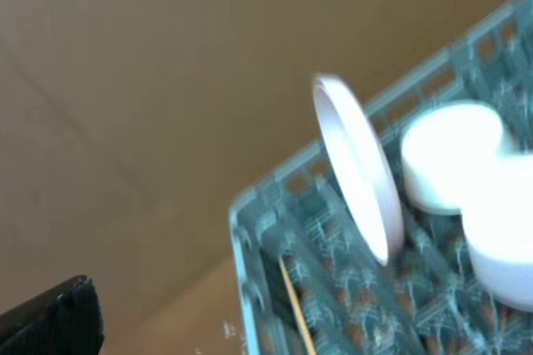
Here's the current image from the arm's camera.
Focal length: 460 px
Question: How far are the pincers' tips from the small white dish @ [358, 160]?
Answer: About 10.6 in

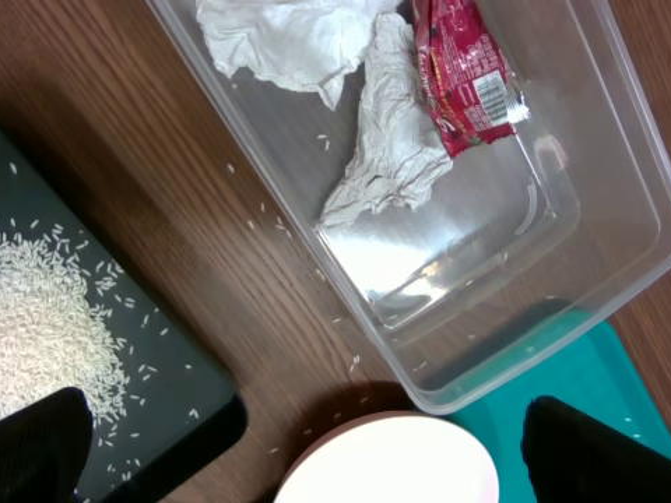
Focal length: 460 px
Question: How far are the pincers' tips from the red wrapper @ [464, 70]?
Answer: About 10.0 in

